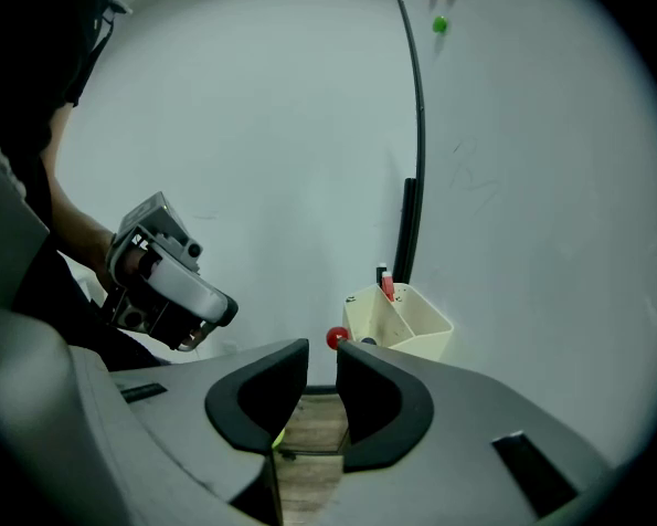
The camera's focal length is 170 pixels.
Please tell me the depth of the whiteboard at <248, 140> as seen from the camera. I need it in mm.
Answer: 499mm
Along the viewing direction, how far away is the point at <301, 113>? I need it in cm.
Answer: 48.4cm
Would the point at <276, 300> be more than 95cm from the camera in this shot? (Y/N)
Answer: N
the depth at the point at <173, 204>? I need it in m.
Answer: 0.537m
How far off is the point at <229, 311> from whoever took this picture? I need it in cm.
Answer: 10.8cm
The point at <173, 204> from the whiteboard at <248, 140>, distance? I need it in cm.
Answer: 42.8cm
